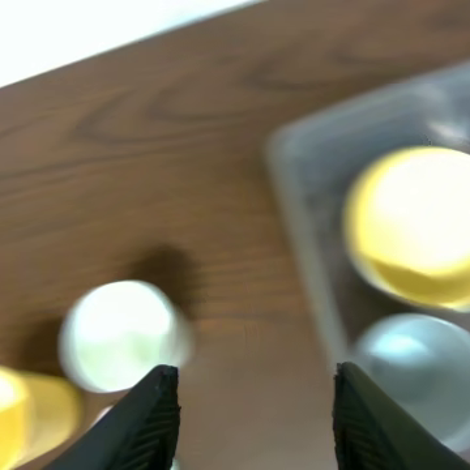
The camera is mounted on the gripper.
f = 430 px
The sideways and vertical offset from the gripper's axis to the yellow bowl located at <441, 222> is 15.5 cm right and 6.5 cm down.
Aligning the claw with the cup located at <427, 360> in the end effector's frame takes 14.3 cm right and 16.1 cm down.
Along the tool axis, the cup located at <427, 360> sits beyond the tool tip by 18.3 cm.
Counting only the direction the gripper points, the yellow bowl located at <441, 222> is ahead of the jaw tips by 23.5 cm.
